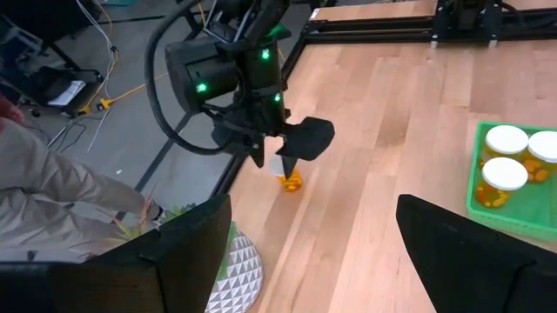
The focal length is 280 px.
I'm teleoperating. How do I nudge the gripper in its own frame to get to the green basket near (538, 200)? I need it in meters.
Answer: In the end effector's own frame, reaching the green basket near (538, 200) takes a move of 0.343 meters right, 0.129 meters down and 0.246 meters forward.
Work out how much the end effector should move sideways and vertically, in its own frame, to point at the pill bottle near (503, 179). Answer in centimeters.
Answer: Aligning the claw with the pill bottle near (503, 179) in gripper coordinates takes 26.7 centimeters right and 8.7 centimeters down.
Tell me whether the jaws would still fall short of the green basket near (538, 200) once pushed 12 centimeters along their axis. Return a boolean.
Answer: True
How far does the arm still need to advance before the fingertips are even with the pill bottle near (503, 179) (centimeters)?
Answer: 22.3 centimeters from the fingertips.
